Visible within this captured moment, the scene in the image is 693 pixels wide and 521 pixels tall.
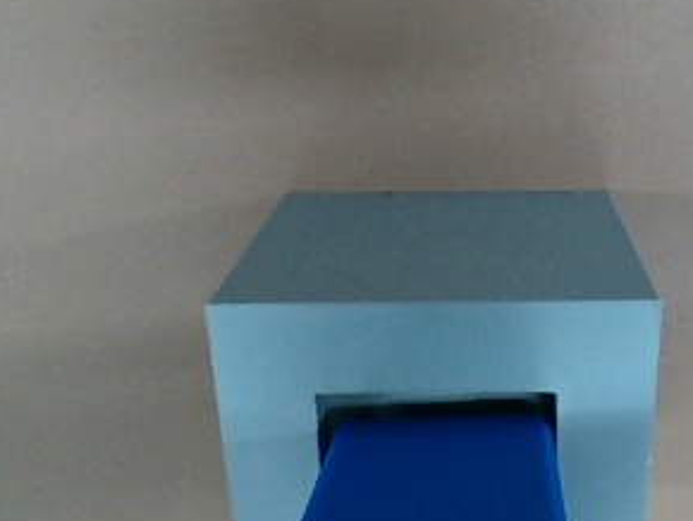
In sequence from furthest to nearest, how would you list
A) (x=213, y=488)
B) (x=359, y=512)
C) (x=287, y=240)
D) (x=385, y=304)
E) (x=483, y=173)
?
(x=213, y=488) > (x=483, y=173) > (x=287, y=240) > (x=385, y=304) > (x=359, y=512)

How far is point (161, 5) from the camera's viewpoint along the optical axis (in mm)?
250

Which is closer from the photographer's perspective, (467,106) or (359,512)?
(359,512)

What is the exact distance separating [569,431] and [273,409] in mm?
61

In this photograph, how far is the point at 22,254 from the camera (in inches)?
10.96

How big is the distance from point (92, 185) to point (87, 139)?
1.3 centimetres

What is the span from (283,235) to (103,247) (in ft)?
0.224

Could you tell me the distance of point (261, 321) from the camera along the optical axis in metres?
0.187

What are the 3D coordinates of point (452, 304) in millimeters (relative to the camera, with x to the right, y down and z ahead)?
(21, 9, 179)

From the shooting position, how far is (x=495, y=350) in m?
0.181

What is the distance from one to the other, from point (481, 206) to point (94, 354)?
0.125m

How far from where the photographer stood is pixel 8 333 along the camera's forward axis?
0.943 feet

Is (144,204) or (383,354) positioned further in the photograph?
(144,204)

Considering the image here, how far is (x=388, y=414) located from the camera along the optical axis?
0.190 meters

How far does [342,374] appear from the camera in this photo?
18.7 centimetres

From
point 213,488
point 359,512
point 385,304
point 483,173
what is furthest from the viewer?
point 213,488

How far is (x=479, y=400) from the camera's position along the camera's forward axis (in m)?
0.187

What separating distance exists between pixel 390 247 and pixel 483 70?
0.061 m

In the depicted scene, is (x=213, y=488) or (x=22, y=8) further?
(x=213, y=488)

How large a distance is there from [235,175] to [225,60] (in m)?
0.031

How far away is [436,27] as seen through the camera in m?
0.243

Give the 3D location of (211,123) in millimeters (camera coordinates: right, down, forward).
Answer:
(-35, -37, 259)

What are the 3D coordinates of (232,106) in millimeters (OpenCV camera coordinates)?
(-29, -41, 256)
